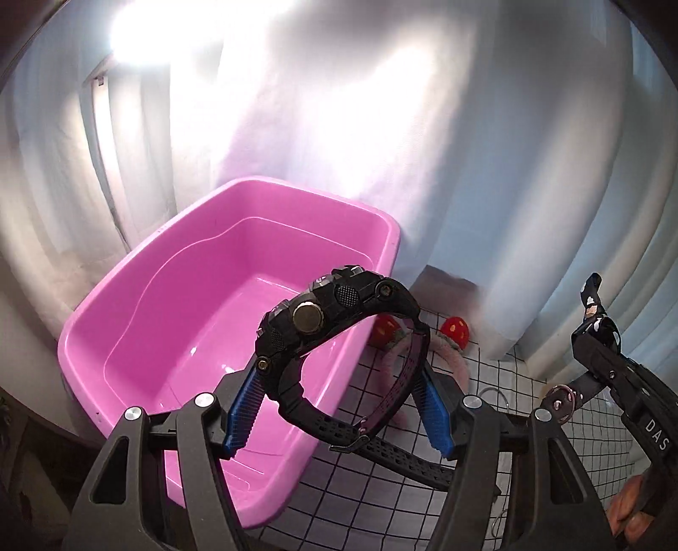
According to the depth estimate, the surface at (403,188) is 11 inches from the camera.
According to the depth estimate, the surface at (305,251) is 15 inches from the camera.
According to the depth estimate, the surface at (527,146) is 9 inches from the camera.
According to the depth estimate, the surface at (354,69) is 10 inches from the camera.
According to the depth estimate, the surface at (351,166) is 13 inches from the camera.
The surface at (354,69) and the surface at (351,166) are 6 inches apart.
